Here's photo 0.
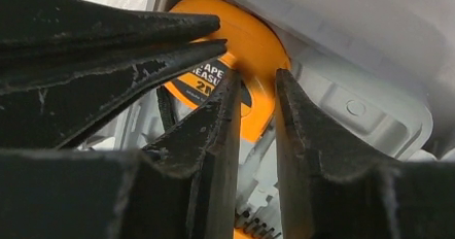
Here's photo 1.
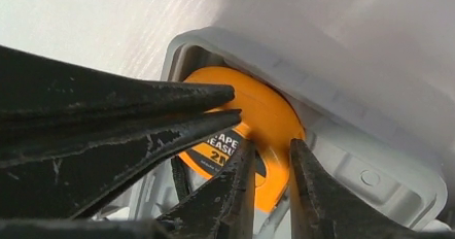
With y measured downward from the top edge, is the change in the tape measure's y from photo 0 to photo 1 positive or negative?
Positive
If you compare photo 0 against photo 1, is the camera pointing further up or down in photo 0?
Down
